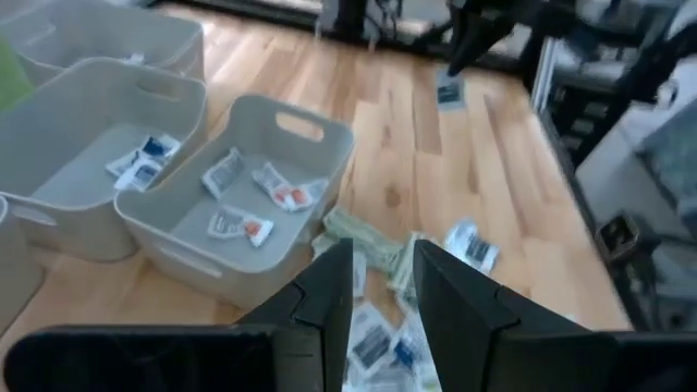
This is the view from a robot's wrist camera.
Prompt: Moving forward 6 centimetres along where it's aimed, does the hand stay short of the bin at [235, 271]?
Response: yes

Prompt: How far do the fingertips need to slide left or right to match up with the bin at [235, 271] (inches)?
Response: left 3.6 inches

